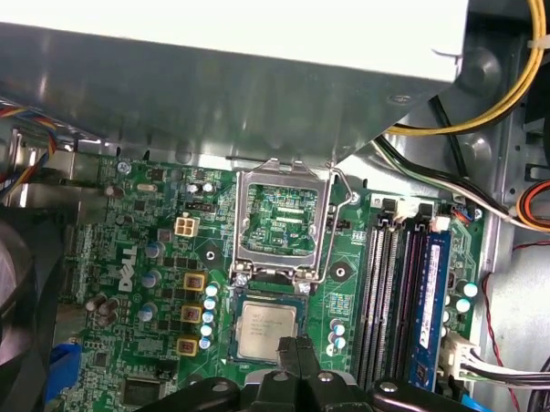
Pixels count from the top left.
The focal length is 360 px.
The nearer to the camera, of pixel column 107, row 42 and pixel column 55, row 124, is pixel column 107, row 42.
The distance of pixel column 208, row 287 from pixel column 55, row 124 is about 10.8 cm.
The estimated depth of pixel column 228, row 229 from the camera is 20.7 cm.
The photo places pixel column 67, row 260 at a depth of 20.5 cm.
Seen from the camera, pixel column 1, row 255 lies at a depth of 14.1 cm.
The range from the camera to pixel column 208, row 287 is 19.8 cm.
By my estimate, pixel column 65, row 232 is 15.3 cm from the camera.
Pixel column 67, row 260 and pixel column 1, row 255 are 6.6 cm apart.
